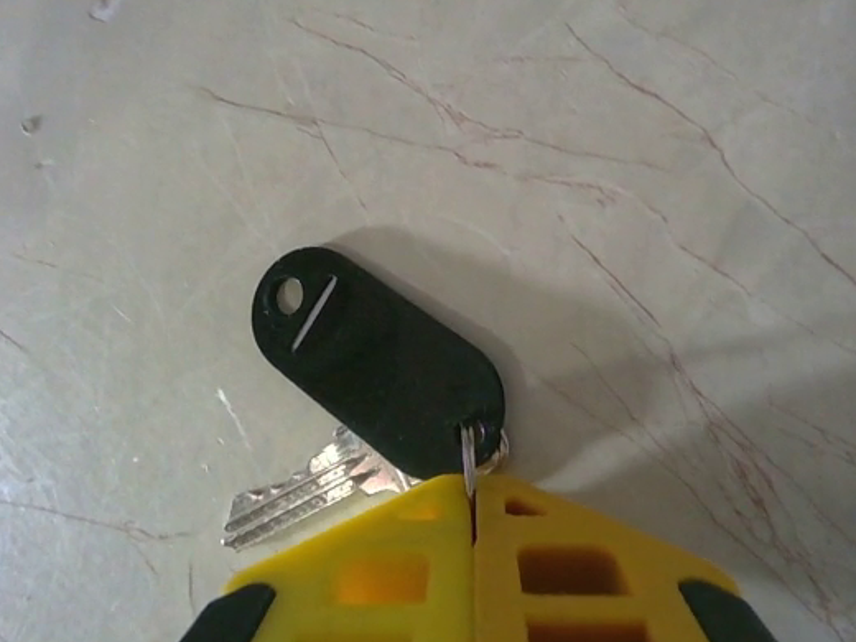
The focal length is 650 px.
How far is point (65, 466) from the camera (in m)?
0.122
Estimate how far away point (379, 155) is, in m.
0.109
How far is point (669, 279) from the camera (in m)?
0.094
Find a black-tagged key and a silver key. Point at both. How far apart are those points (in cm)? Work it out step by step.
Black-tagged key: at (381, 366), depth ≈ 10.2 cm
Silver key: at (348, 466), depth ≈ 10.5 cm
Gap in the image plane ≈ 1.8 cm
Depth gap = 10.5 - 10.2 = 0.3 cm
Distance = √(gap in the image plane² + depth gap²) = √(1.8² + 0.3²) = 1.8 cm
